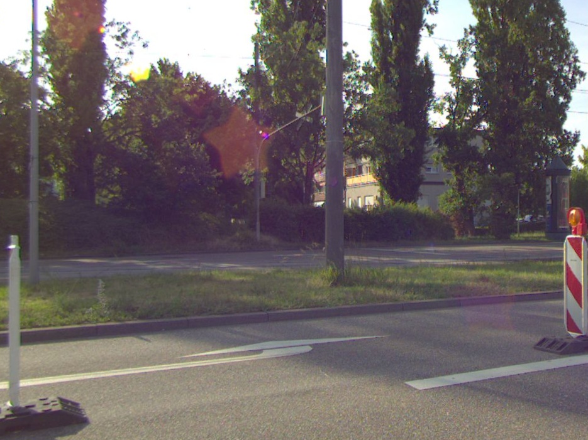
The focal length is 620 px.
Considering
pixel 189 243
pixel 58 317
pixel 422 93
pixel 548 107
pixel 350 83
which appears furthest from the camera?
pixel 422 93

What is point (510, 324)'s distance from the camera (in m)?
7.47

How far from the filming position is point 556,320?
22.7 ft

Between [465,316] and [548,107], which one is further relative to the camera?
[548,107]

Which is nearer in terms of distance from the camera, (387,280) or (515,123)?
(387,280)

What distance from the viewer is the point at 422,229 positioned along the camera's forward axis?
3407 centimetres

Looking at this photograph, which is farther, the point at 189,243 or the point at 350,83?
the point at 350,83

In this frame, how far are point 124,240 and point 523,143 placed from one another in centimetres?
2984

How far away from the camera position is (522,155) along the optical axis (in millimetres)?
43938

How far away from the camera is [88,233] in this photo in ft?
85.1

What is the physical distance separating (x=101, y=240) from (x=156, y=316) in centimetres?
1932

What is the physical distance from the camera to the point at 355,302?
857cm

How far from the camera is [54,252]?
23808mm

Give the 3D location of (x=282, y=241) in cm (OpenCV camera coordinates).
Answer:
(-43, 93, 2871)

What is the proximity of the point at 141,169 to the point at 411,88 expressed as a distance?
79.4 feet

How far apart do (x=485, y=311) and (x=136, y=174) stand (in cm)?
2387

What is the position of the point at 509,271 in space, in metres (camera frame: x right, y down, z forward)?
(4.22, 0.97, 11.67)

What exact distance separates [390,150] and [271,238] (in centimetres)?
705

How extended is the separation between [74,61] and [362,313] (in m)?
24.1

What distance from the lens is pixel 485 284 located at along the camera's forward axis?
10085mm

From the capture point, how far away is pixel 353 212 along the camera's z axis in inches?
1262

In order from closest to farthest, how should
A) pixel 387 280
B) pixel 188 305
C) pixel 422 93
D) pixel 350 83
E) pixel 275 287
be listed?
pixel 188 305, pixel 275 287, pixel 387 280, pixel 350 83, pixel 422 93

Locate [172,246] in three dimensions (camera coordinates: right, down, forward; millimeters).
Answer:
(-4830, 1035, 26163)
